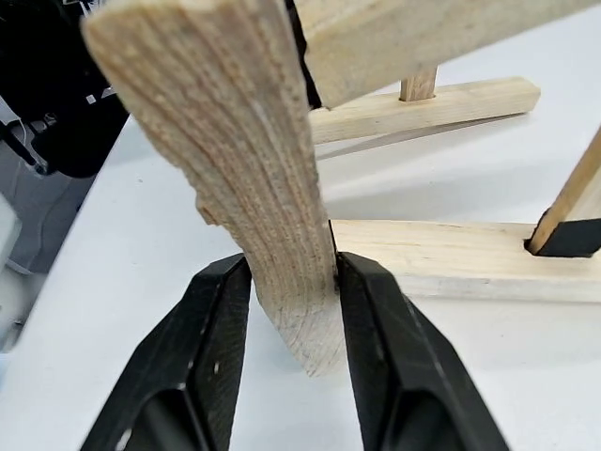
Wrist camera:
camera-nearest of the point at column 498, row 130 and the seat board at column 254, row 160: the seat board at column 254, row 160
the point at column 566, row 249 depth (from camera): 14 cm
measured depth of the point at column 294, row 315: 10 cm
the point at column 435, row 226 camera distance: 15 cm
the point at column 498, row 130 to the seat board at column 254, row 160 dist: 27 cm
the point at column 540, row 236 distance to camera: 14 cm
